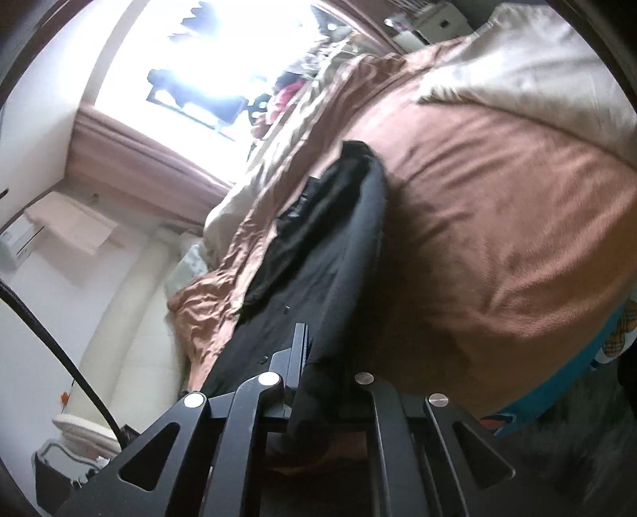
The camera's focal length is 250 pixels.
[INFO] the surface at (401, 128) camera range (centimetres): 41.6
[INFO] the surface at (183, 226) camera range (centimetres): 191.1
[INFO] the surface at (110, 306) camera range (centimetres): 124.1
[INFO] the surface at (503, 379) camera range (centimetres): 14.1
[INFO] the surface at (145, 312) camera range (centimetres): 135.4
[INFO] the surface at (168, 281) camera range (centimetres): 156.7
